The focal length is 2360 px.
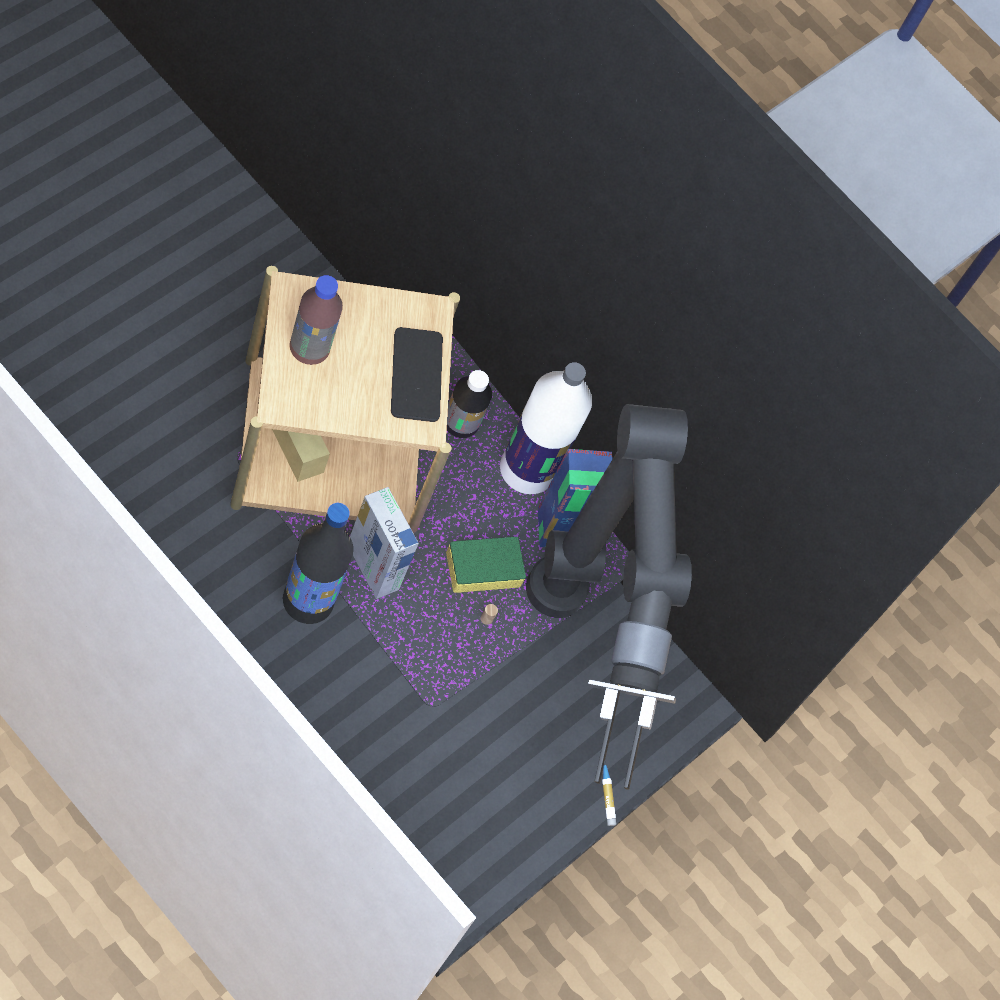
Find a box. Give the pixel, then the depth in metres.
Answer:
(382, 542), 3.350 metres

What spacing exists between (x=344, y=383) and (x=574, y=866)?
1170mm

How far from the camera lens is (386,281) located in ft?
14.352

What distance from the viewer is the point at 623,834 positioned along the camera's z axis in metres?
4.129

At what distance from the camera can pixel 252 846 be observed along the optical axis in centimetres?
329.9

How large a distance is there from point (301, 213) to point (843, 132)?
1.029 metres

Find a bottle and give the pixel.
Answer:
[319, 568]

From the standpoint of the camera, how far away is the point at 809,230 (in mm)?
3319

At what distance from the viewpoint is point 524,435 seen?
3.468 meters

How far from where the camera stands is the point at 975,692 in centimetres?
439.7

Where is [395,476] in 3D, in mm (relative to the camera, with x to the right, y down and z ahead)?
(-157, -35, 3544)

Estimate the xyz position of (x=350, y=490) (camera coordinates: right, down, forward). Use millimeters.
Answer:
(-223, -14, 3518)

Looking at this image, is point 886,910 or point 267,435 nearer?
point 267,435

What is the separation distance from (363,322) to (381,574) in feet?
1.196

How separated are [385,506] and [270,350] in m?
0.274

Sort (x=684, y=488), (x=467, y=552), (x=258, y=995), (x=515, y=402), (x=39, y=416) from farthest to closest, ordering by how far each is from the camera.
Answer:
(x=515, y=402)
(x=684, y=488)
(x=258, y=995)
(x=467, y=552)
(x=39, y=416)

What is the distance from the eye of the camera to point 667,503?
3.064 metres

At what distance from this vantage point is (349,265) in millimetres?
4452

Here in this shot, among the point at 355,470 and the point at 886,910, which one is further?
the point at 886,910
